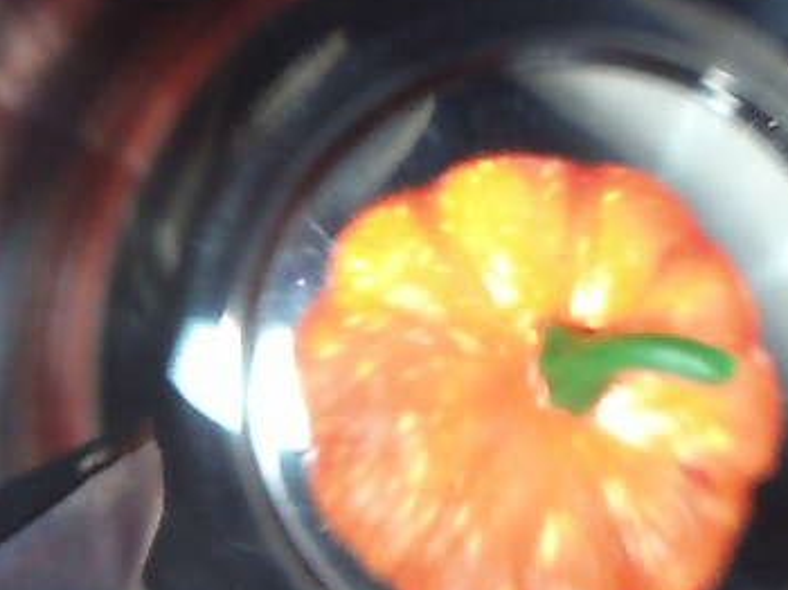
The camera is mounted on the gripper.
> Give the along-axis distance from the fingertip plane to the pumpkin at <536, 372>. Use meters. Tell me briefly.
About 0.014 meters, forward only.
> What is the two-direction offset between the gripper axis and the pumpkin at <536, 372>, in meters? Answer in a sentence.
It needs 0.003 meters right and 0.004 meters up.
